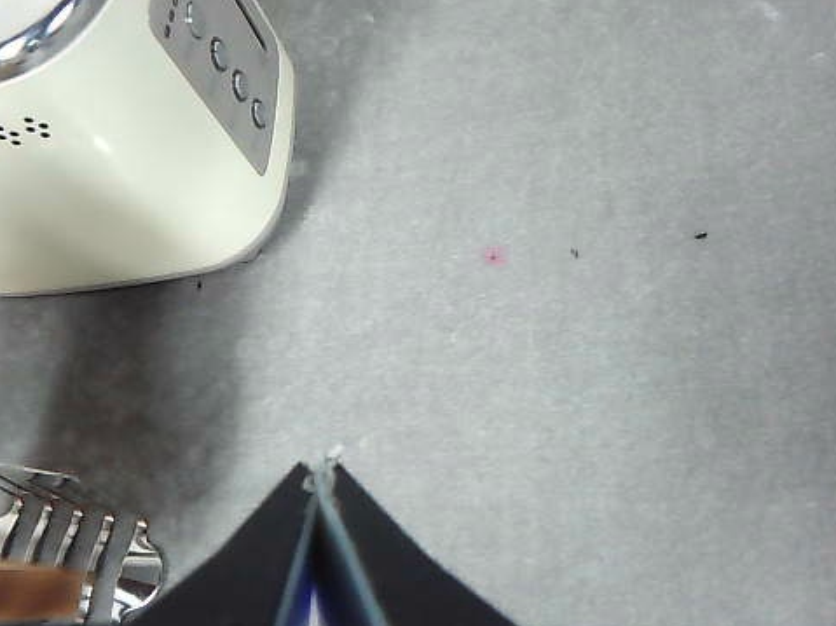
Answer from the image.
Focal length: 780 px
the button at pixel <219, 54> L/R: Left
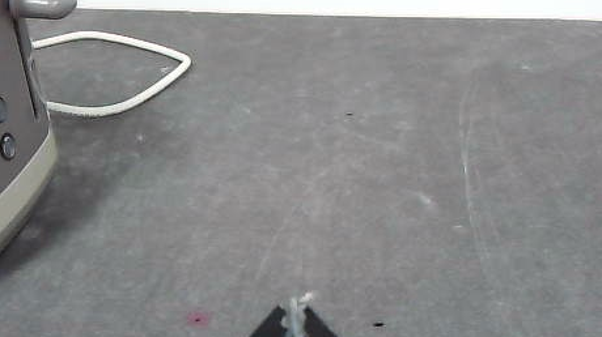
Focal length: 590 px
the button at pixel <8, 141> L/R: Left
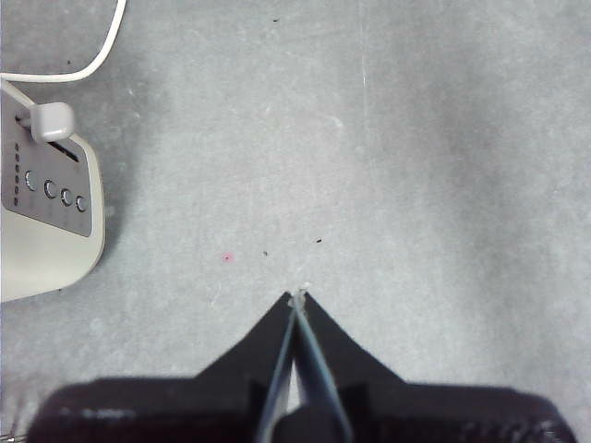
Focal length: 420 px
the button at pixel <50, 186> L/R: Left
